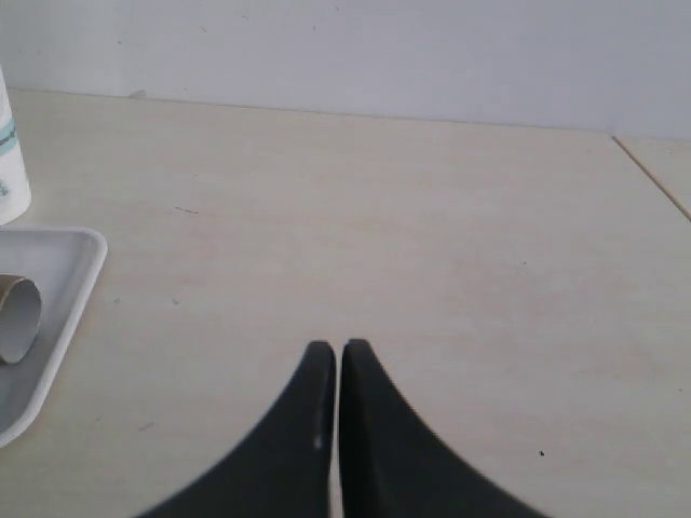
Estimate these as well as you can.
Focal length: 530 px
[INFO] depth reading for the cardboard tube near [19, 297]: 30 cm
[INFO] fingertip-to-cardboard tube near [19, 297] lateral offset: 18 cm to the left
